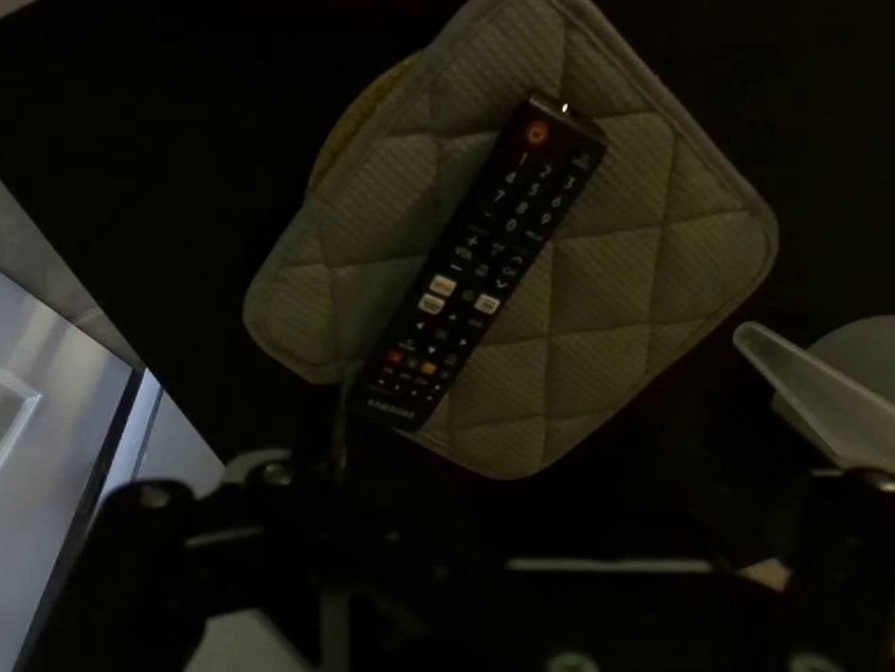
**How much does the black remote control measure along its longest side?**
About 6.4 in.

**depth of the black remote control**
About 10.6 in.

